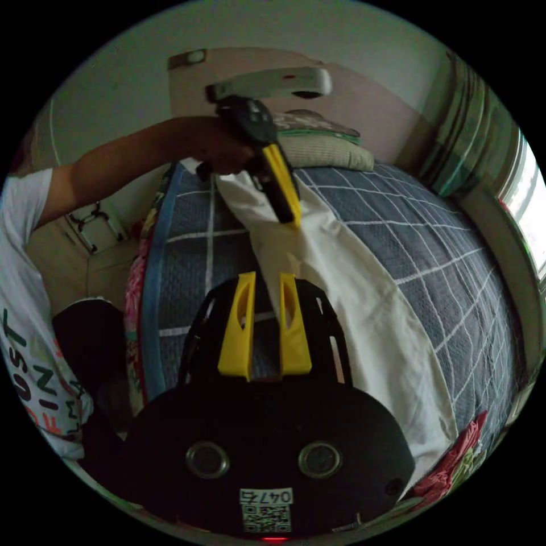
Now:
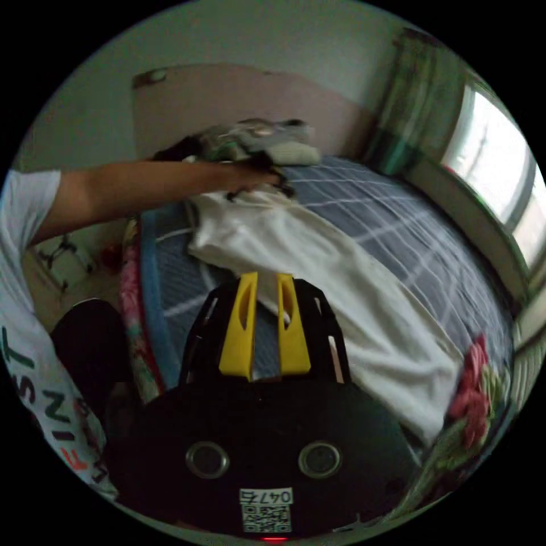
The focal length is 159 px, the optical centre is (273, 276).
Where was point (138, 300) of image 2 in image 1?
[138, 305]
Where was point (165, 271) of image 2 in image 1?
[168, 281]
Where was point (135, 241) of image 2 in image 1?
[149, 235]
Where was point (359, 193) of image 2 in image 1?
[410, 213]
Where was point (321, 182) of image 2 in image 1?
[370, 194]
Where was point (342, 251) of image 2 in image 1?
[377, 295]
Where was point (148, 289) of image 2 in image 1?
[149, 297]
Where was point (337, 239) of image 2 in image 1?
[375, 278]
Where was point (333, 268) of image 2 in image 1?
[360, 317]
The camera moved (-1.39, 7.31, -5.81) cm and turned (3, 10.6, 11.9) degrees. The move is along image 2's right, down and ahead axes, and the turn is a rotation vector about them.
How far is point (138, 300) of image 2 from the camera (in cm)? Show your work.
Match in image 1: (138, 305)
Lens distortion: too large to triangulate
Depth by eye ≈ 23.5 cm
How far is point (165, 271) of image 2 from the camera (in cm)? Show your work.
Match in image 1: (168, 281)
Lens distortion: too large to triangulate
Depth by eye ≈ 26.8 cm
